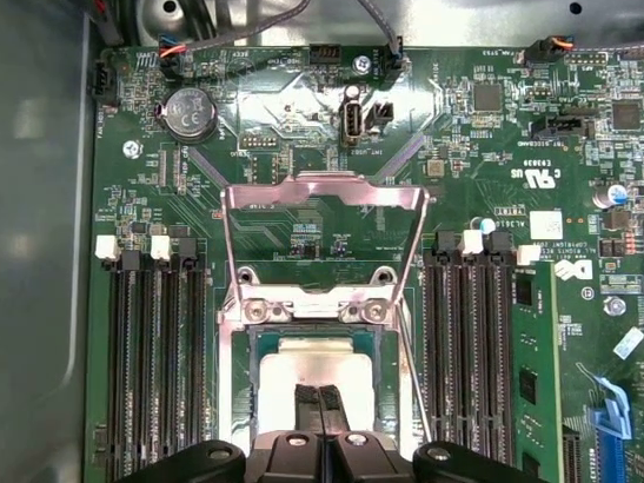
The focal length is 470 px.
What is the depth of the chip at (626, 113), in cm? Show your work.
Real span ~ 1.2 cm
Edge pixels: (626, 100), (626, 130)
Apparent span = 130 - 100 = 30 px
Distance = focal length * real span / apparent span = 470 * 1.2 / 30 = 18.8 cm
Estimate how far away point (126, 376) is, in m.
0.181
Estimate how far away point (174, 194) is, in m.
0.189
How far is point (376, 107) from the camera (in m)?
0.184
